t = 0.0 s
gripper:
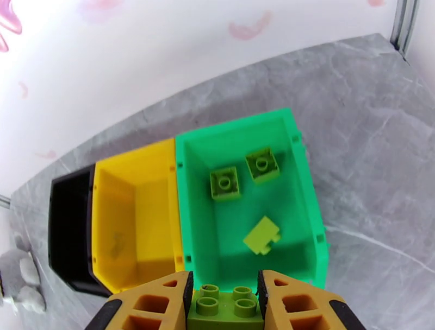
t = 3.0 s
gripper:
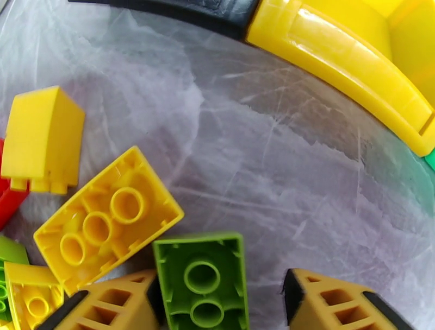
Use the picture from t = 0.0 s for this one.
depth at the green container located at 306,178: 0.182m
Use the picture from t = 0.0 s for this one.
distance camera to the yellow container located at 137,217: 0.303m
